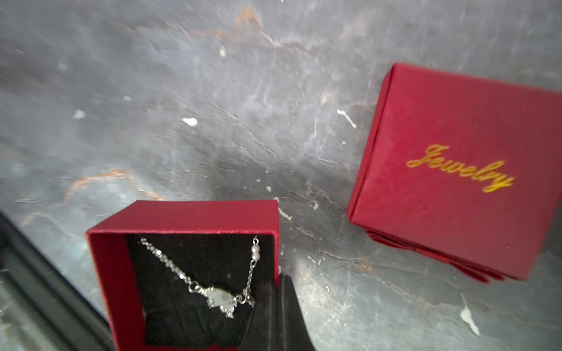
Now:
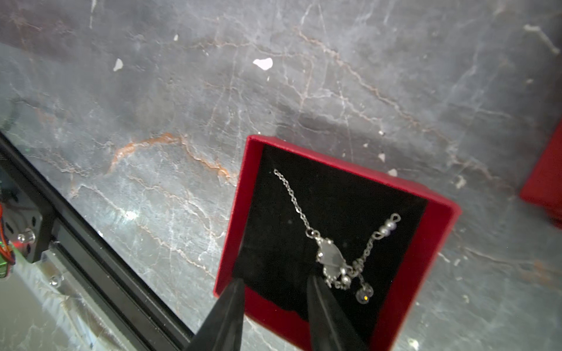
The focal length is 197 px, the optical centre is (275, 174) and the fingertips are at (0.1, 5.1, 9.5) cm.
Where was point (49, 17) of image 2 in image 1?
[20, 72]
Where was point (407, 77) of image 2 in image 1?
[279, 136]
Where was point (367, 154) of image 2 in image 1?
[259, 187]
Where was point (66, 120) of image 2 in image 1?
[28, 156]
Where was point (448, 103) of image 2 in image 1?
[303, 154]
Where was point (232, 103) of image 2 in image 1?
[167, 148]
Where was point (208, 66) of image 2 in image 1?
[150, 120]
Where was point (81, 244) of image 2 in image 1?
[29, 270]
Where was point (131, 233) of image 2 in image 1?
[81, 256]
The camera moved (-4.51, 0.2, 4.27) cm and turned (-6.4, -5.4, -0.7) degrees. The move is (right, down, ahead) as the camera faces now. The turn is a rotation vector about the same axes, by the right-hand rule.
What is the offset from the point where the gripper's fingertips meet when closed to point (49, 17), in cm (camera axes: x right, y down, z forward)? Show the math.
Match in image 1: (20, 72)
Lens distortion: small
With the camera's turn undone = (20, 72) rotated by (6.4, 5.4, 0.7) degrees = (52, 53)
Disparity in y = 53 - 17 = 36 px
Pixels from centre = 53 - 174 = -121 px
Depth = (focal length * move down - pixels from centre * move ahead) / disparity = (197 * 0.2 - (-121) * 4.27) / 36 = (39.4 - (-516.67)) / 36 = 556.07 / 36 = 15.4 cm
Right of the camera: about -17.7 cm
Down from the camera: about -11.6 cm
Offset = (right, down, depth) - fingertips = (-17.7, -11.6, 15.4) - (0.1, 5.1, 9.5) = (-17.8, -16.7, 5.9) cm
Would closing now pinch that exact spot? no
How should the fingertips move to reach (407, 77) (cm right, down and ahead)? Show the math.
Match in image 1: (279, 136)
Lens distortion: small
With the camera's turn undone = (279, 136) rotated by (6.4, 5.4, 0.7) degrees = (299, 112)
Disparity in x = 299 - 407 = -108 px
Pixels from centre = 299 - 275 = 24 px
Depth = (focal length * move right - pixels from centre * move ahead) / disparity = (197 * (-4.51) - 24 * 4.27) / (-108) = (-888.47 - 102.48) / (-108) = -990.95 / (-108) = 9.2 cm
Right of the camera: about 6.2 cm
Down from the camera: about -4.2 cm
Offset = (right, down, depth) - fingertips = (6.2, -4.2, 9.2) - (0.1, 5.1, 9.5) = (6.1, -9.3, -0.3) cm
Would closing now pinch that exact spot? no
